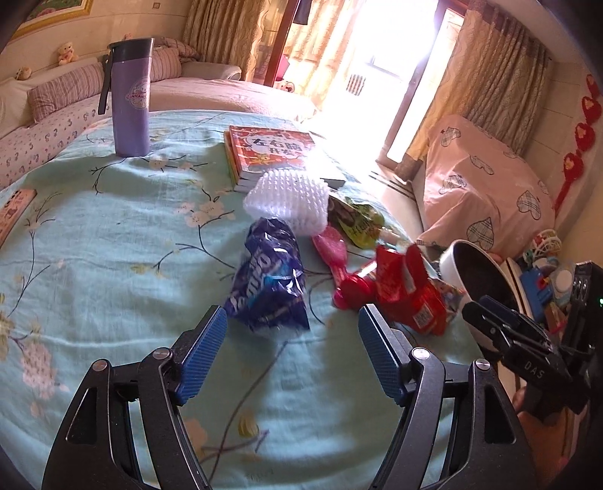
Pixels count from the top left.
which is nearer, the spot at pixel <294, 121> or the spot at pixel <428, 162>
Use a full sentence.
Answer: Of the spot at pixel <294, 121> and the spot at pixel <428, 162>, nearest the camera position is the spot at pixel <294, 121>.
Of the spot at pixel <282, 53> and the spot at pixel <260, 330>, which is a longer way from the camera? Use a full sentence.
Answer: Comparing the spot at pixel <260, 330> and the spot at pixel <282, 53>, the more distant object is the spot at pixel <282, 53>.
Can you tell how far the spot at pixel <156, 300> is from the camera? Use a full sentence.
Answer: The spot at pixel <156, 300> is at a depth of 163 mm.
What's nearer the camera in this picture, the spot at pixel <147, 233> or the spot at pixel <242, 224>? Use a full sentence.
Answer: In the depth comparison of the spot at pixel <147, 233> and the spot at pixel <242, 224>, the closer one is the spot at pixel <147, 233>.
